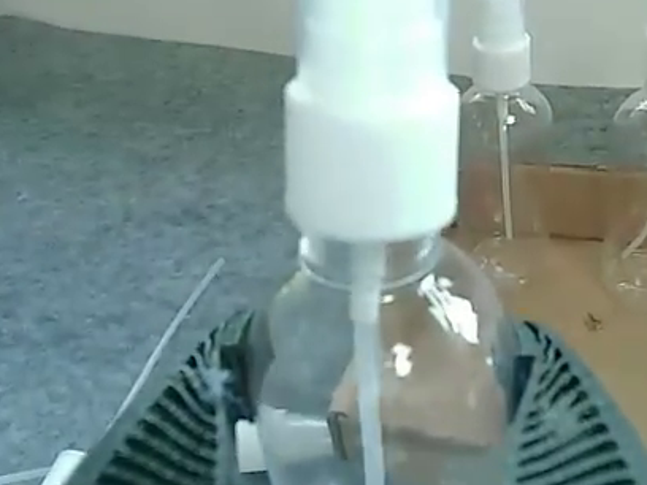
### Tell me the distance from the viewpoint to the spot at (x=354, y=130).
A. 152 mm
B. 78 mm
B

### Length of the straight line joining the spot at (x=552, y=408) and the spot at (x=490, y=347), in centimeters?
1.2 cm

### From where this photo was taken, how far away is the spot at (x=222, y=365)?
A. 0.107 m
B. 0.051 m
A

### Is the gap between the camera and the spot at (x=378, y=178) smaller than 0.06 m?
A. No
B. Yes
A

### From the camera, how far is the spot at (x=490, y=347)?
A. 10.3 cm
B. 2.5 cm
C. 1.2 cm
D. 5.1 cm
A

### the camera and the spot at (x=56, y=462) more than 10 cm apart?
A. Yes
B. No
A

